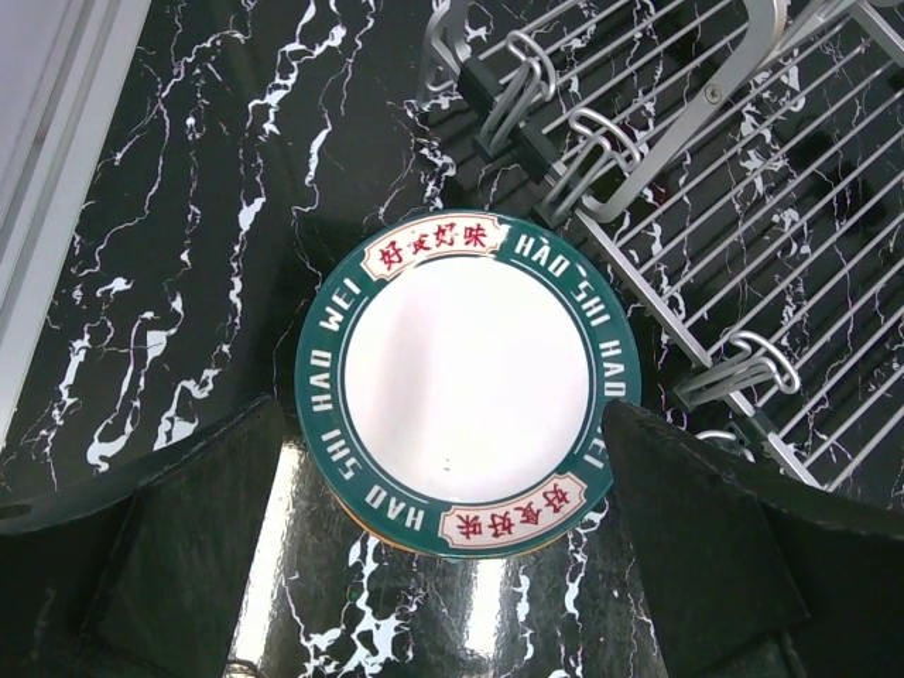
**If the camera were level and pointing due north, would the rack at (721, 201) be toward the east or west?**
East.

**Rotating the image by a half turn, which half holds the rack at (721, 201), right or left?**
Left.

